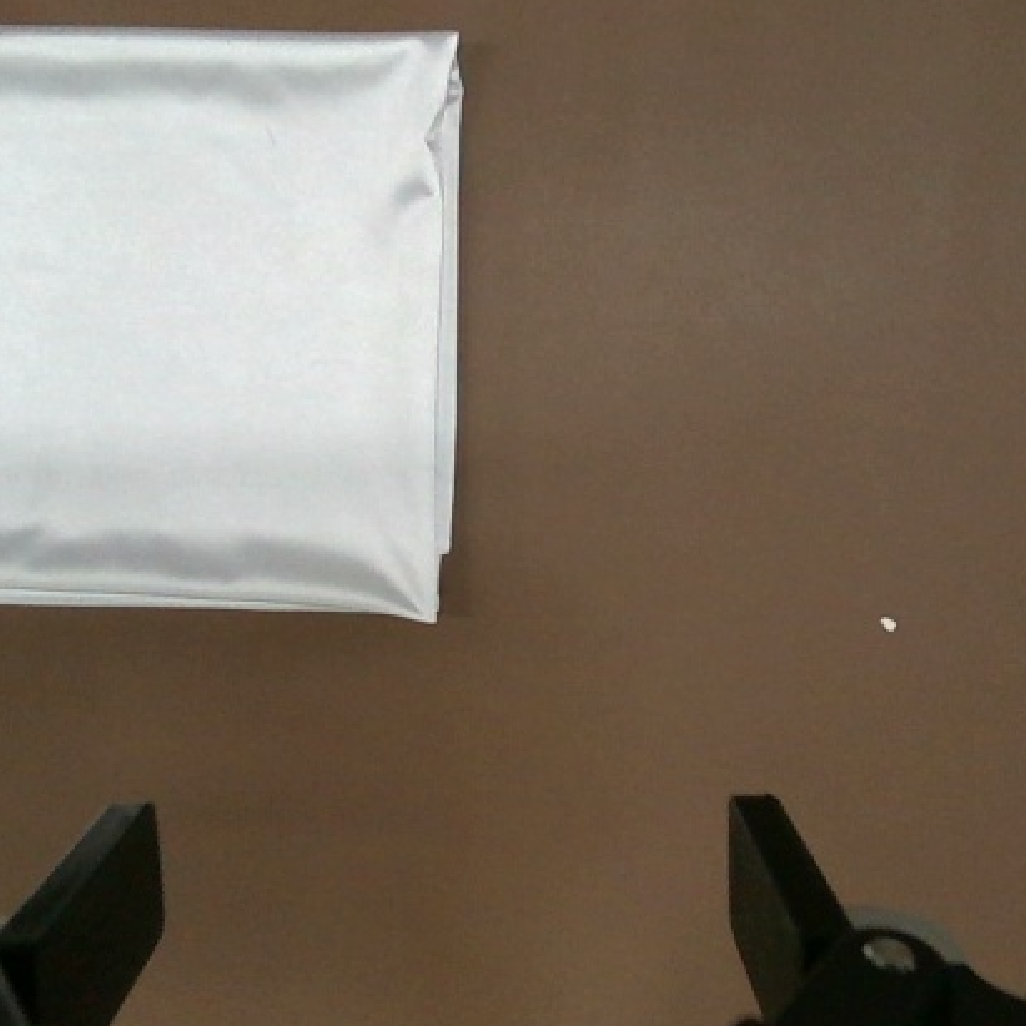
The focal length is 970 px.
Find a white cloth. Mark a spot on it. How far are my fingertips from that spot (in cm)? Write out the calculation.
Where the fingertips would meet: at (446, 810), depth ≈ 16.4 cm
White cloth: at (81, 310), depth ≈ 59.0 cm
Forward = object depth - fingertip depth = 59.0 - 16.4 = 42.6 cm
Right of the fingertips ≈ -25.2 cm
Down from the fingertips ≈ -15.0 cm
Total distance = sqrt(forward^2 + right^2 + down^2) = sqrt(42.6^2 + (-25.2)^2 + (-15.0)^2) = 51.7 cm
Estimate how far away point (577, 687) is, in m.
0.616
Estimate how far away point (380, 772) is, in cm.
62.5
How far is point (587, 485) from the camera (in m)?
0.601
